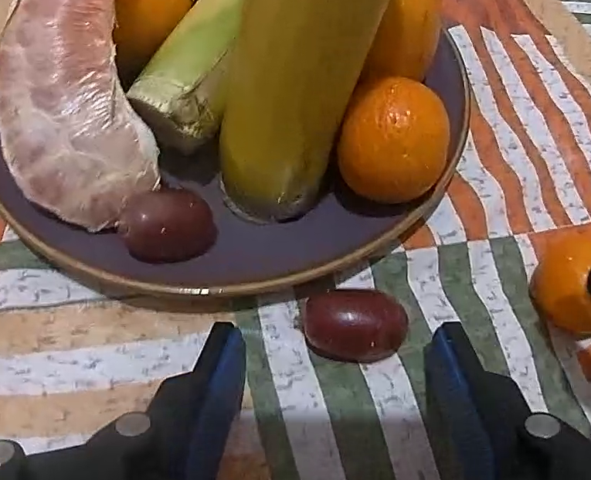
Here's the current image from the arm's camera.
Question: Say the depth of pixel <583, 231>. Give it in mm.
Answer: Looks like 168 millimeters.

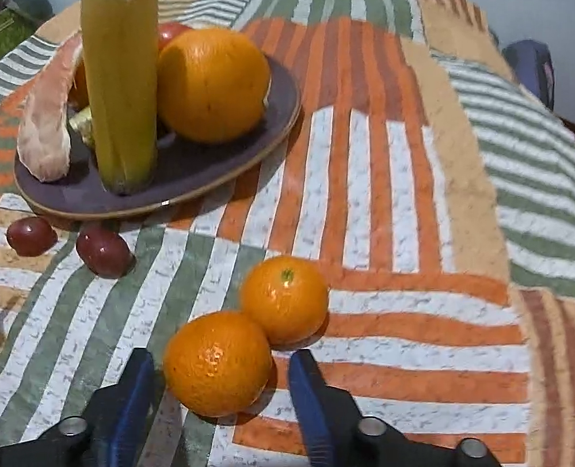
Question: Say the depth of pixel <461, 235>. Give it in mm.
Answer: Looks like 166 millimeters.

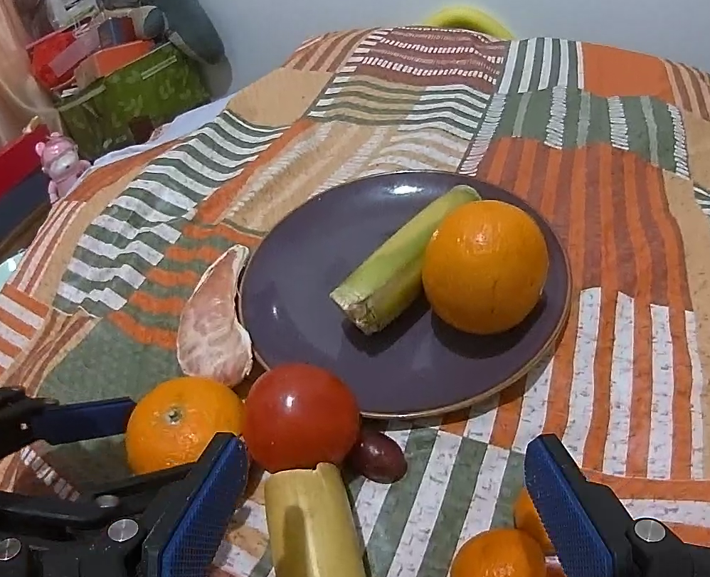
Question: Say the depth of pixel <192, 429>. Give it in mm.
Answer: Looks like 172 millimeters.

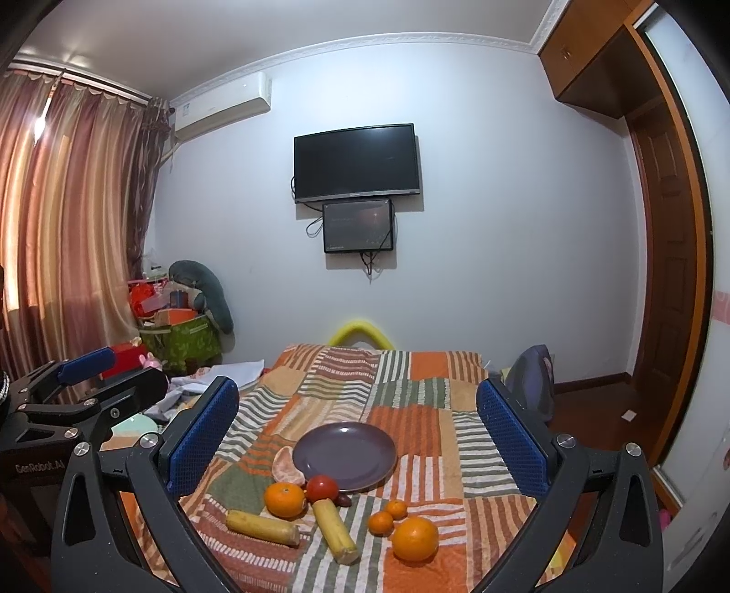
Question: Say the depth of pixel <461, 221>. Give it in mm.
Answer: Looks like 1478 millimeters.

